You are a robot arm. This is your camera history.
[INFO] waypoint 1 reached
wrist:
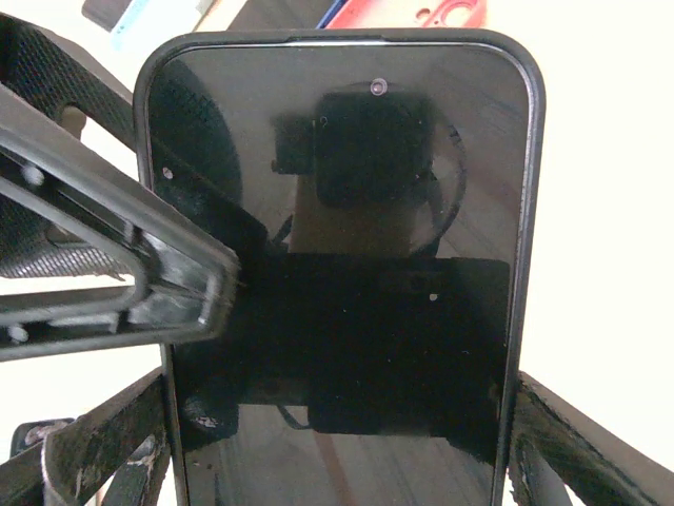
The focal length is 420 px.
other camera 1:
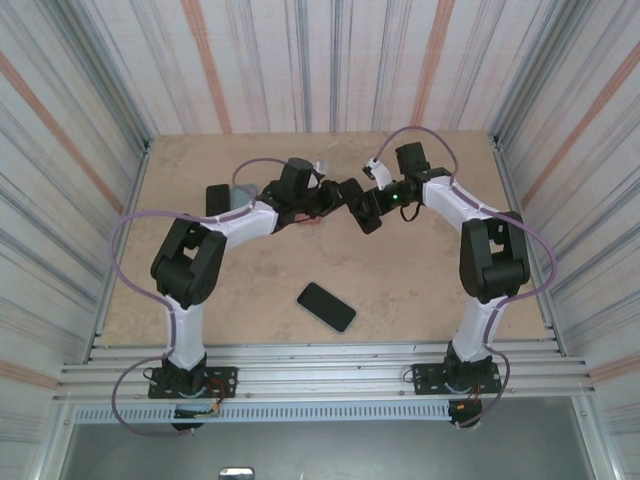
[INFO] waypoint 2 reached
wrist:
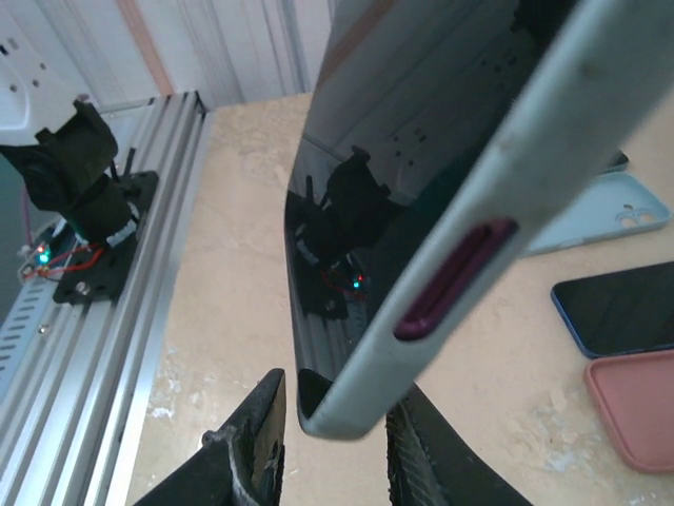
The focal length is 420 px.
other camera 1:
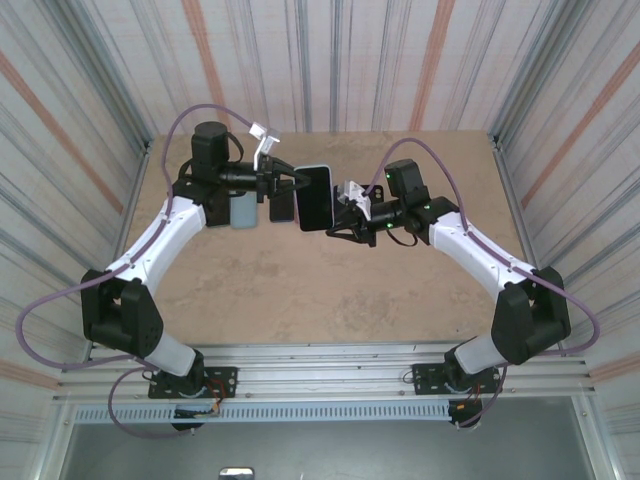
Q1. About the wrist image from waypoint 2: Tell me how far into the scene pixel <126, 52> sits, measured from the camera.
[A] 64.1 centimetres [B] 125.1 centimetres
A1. [A]

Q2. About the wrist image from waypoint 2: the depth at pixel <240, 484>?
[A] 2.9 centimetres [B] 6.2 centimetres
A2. [B]

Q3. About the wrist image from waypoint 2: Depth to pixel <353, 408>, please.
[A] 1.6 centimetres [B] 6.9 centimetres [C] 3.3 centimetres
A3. [B]

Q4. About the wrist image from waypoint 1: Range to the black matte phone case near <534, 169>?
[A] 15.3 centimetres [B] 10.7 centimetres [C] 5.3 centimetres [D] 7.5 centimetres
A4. [D]

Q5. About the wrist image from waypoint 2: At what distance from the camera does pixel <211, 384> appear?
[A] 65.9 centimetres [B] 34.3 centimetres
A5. [B]

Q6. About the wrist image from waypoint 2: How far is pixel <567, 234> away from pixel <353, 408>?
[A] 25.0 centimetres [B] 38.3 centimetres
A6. [B]

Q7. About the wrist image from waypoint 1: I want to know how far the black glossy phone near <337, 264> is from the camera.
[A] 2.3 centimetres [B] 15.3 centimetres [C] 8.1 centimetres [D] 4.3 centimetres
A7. [C]

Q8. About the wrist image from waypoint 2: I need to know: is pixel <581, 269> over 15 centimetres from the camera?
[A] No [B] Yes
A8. [B]

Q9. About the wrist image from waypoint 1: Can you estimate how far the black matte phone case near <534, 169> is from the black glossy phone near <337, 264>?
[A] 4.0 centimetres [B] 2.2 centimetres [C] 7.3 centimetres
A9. [A]

